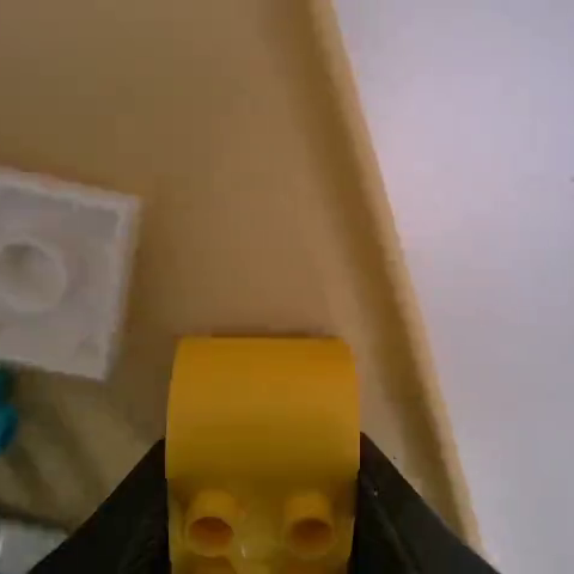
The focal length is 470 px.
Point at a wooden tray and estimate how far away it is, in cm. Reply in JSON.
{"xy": [208, 108], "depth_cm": 8.2}
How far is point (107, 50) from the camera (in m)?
0.079
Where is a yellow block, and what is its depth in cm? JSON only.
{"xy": [264, 409], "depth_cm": 7.6}
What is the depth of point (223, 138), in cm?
8.3
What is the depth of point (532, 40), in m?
0.081
